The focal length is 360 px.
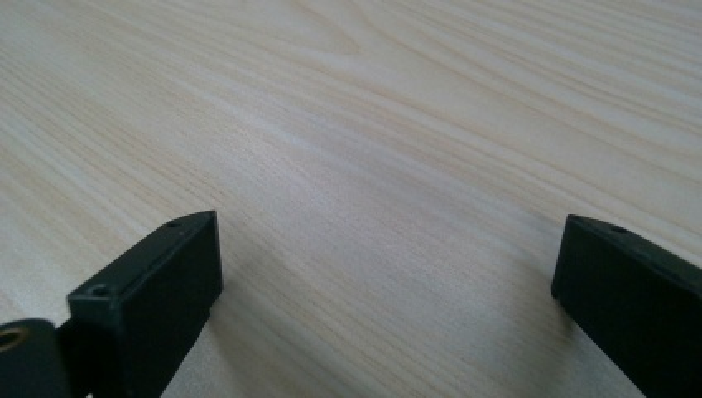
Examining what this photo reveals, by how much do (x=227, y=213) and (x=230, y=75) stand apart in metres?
0.06

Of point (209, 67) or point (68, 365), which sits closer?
point (68, 365)

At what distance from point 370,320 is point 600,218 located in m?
0.08

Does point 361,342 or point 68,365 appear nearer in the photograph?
point 68,365

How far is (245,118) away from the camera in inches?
4.96

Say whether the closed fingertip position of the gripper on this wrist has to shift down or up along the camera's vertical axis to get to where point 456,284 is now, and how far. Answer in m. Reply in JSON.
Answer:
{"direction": "down", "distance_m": 0.017}

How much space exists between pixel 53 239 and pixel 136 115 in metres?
0.05

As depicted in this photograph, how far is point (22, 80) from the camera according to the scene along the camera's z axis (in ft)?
0.44

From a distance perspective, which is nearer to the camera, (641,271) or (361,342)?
(641,271)

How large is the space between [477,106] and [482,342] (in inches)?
3.13

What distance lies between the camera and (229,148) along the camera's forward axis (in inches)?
4.73

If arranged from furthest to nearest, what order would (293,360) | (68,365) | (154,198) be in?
(154,198)
(293,360)
(68,365)

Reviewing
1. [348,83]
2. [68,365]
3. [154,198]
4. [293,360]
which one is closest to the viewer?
[68,365]

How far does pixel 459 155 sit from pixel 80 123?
0.13 metres

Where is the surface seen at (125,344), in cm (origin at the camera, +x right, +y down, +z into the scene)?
(-3.2, 2.1, 5.1)

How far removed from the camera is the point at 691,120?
0.414 ft

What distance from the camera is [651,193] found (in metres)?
0.11

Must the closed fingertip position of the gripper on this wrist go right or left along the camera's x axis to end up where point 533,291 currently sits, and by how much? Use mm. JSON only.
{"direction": "right", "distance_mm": 42}

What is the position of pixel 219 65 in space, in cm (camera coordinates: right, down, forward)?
(-5.0, -5.1, 13.7)

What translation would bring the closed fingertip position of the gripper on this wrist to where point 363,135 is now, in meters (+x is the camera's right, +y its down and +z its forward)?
(-0.004, -0.028, 0.011)

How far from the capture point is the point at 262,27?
0.15 metres

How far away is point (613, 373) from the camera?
3.55 inches

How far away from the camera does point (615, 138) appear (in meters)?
0.12

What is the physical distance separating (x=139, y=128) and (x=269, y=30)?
0.209 feet

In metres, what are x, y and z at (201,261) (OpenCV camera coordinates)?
(-0.030, 0.012, 0.071)

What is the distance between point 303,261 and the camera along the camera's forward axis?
0.338 feet

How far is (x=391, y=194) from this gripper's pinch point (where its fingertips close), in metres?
0.009
